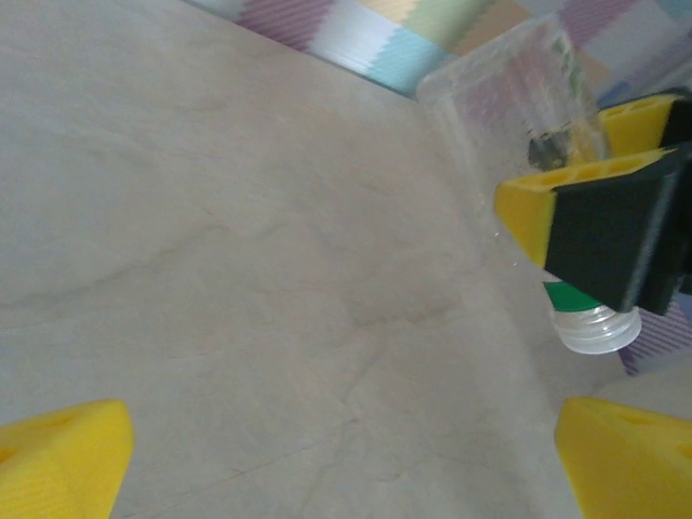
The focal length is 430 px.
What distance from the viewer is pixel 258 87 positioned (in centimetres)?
44.1

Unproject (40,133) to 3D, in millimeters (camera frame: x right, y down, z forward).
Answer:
(-209, -89, 294)

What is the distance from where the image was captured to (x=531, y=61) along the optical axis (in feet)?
0.601

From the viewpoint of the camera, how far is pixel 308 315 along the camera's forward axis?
34.9 cm

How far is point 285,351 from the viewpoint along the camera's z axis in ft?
1.058

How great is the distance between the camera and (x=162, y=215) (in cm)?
31.7

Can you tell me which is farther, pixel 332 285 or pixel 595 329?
pixel 332 285

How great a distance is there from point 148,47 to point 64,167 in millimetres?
159

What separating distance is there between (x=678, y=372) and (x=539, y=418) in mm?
158

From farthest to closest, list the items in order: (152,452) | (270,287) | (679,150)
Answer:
(270,287), (152,452), (679,150)

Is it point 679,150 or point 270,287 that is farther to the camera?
point 270,287

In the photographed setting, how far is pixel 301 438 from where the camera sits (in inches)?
11.75

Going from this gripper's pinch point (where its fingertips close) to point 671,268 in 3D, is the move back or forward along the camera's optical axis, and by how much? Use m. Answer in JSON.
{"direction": "forward", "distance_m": 0.057}

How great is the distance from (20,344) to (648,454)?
0.284 m

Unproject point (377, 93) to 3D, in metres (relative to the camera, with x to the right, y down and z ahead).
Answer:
(0.051, -0.223, 0.565)

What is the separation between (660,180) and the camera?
0.133 m

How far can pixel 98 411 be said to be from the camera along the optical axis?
0.270ft

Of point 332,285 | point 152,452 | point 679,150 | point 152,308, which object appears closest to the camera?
point 679,150

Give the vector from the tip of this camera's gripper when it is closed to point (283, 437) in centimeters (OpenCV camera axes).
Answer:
(-3.9, 8.7, 19.9)

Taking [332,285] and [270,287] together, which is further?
[332,285]

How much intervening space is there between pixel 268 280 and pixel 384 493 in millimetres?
184

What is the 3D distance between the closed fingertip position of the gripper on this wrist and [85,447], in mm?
50

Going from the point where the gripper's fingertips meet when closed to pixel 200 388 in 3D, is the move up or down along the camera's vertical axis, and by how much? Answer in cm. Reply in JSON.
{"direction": "down", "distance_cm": 4.8}

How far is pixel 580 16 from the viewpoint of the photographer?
54.1cm

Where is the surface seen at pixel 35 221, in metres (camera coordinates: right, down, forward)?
(-0.194, -0.025, 0.267)

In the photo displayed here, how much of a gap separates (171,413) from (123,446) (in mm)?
188

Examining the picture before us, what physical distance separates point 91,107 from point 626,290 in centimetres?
36.6
